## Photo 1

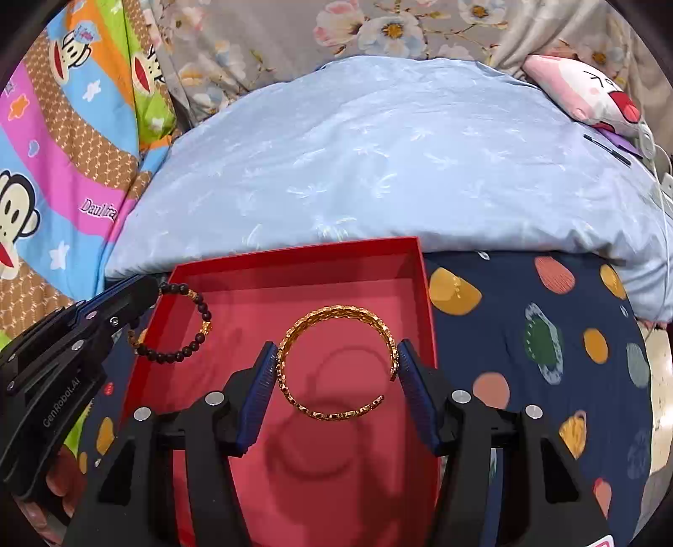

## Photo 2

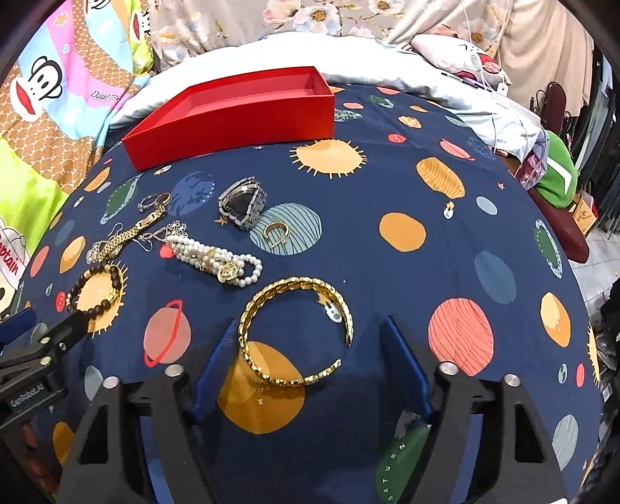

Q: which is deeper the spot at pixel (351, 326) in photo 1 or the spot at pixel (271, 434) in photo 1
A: spot at pixel (351, 326) in photo 1
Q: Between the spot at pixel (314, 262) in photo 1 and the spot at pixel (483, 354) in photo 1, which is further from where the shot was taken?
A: spot at pixel (314, 262) in photo 1
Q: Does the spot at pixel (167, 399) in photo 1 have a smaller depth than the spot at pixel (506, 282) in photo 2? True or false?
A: false
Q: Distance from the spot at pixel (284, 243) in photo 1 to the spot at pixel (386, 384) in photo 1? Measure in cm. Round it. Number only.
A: 15
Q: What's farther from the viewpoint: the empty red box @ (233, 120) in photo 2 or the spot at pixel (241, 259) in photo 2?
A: empty red box @ (233, 120) in photo 2
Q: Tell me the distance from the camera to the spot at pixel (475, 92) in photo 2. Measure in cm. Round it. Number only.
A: 44
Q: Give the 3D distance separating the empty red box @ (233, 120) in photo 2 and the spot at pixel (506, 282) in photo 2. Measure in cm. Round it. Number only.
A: 27
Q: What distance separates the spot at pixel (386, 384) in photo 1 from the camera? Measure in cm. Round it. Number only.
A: 18
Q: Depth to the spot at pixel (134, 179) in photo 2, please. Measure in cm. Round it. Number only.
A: 21
